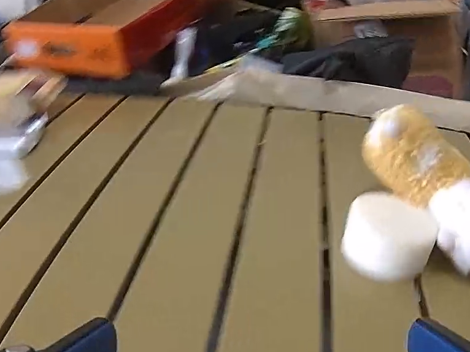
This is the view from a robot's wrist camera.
Relative to the short white cylinder at pixel (386, 244), is steering to the left a move toward or away from it? Return JSON.
=> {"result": "away from"}
One statement says the short white cylinder at pixel (386, 244) is right of the image centre; another says it is left. Which should be rejected, the second or the first? Return JSON.
=> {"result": "the second"}
